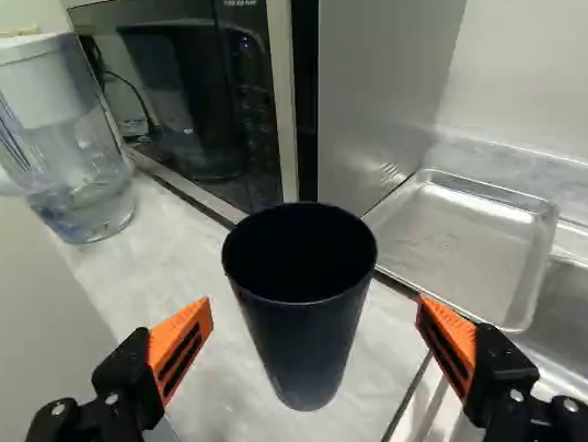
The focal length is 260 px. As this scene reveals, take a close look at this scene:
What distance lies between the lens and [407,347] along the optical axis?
0.257 metres

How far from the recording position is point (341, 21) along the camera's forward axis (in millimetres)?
215

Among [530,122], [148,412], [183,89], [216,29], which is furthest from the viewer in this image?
[530,122]

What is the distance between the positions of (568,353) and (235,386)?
511mm

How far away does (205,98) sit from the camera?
0.301 meters

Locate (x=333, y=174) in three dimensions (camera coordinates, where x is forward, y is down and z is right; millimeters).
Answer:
(293, -50, 44)

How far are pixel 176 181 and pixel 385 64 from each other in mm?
371

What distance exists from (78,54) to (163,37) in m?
0.138

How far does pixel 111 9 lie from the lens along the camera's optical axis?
1.148ft

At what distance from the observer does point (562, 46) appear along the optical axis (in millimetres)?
368

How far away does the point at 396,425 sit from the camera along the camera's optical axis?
20.2cm

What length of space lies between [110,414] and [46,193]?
393 mm

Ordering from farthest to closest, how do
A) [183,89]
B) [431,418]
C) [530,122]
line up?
[530,122] → [183,89] → [431,418]

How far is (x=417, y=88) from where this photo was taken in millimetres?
374

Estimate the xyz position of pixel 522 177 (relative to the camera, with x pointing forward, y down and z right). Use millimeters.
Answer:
(443, -79, 410)

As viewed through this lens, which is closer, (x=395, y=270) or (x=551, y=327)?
(x=395, y=270)

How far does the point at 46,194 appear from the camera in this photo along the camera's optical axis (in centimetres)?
37.1

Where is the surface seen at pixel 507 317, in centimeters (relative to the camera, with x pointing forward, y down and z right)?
(26.1, 10.6, 23.5)

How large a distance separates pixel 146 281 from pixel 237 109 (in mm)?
254

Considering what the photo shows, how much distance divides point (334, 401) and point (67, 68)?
0.474 metres

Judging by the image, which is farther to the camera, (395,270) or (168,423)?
(395,270)

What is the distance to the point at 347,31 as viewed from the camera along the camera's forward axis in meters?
0.225

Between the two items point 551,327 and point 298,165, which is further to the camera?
point 551,327
